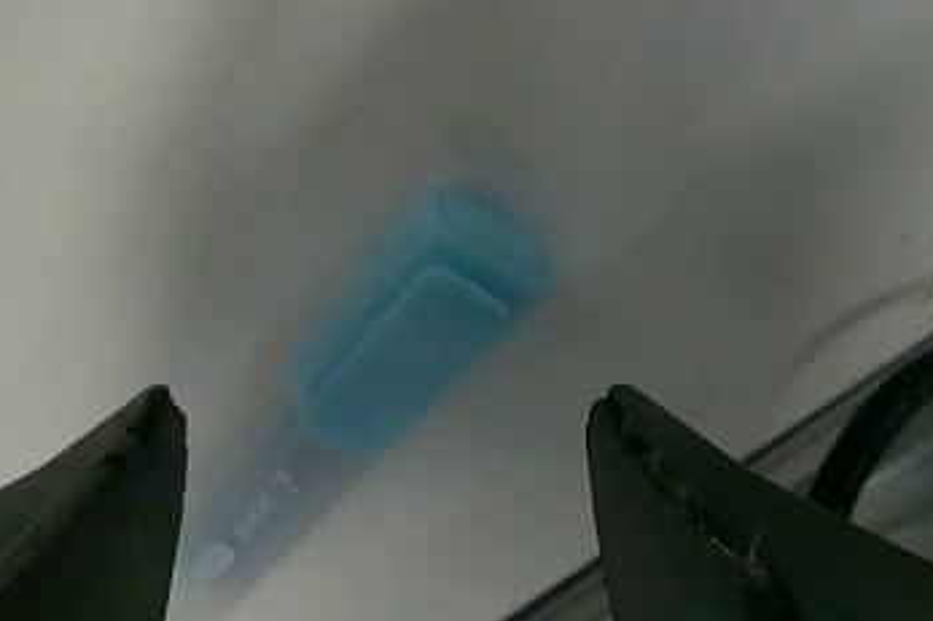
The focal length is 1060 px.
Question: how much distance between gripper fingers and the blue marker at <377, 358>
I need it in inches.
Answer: 0.4 in.

